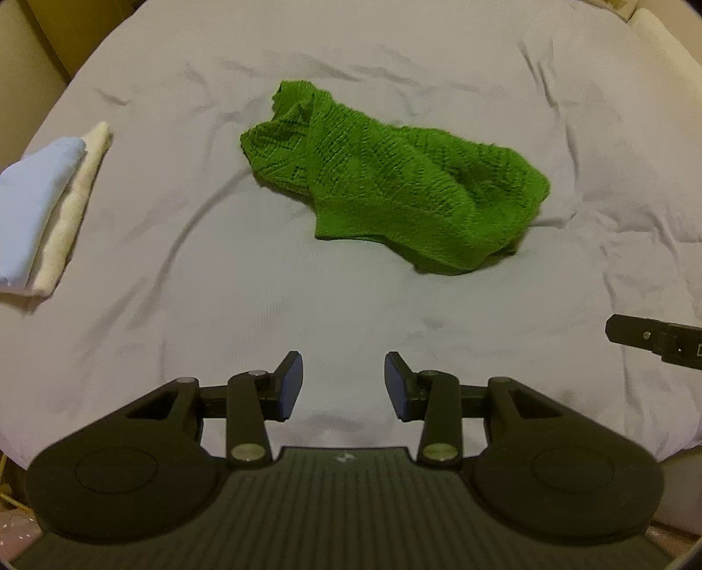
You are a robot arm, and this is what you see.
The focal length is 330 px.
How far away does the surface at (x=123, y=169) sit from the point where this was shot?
Maybe 42.0 cm.
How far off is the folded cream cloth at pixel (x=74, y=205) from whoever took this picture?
38.7 cm or so.
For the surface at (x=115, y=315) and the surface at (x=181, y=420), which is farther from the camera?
The surface at (x=115, y=315).
